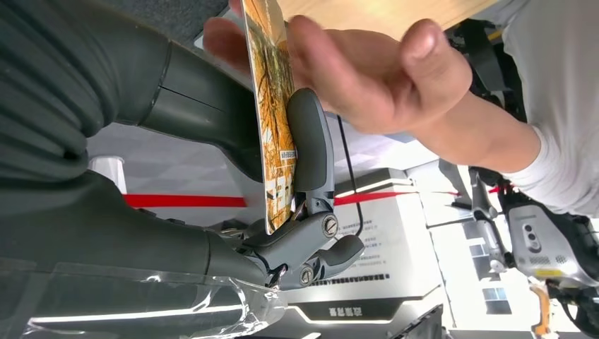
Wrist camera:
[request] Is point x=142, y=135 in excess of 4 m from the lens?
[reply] No.
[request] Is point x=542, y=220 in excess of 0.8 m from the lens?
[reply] Yes.
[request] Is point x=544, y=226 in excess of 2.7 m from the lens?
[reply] No.
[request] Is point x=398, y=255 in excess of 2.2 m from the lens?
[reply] Yes.
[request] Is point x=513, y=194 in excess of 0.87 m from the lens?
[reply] Yes.
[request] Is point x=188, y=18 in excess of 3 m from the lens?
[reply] No.
